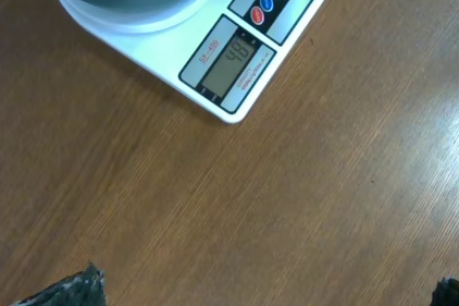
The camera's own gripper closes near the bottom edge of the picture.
<question>Is the scale located at column 211, row 39 sitting left or right of the fingertips?
A. right B. left</question>
<answer>B</answer>
<question>How far forward must the end effector still travel before its fingertips come level with the scale located at column 211, row 39?
A. 15.8 cm B. 10.3 cm C. 24.2 cm</question>
<answer>C</answer>
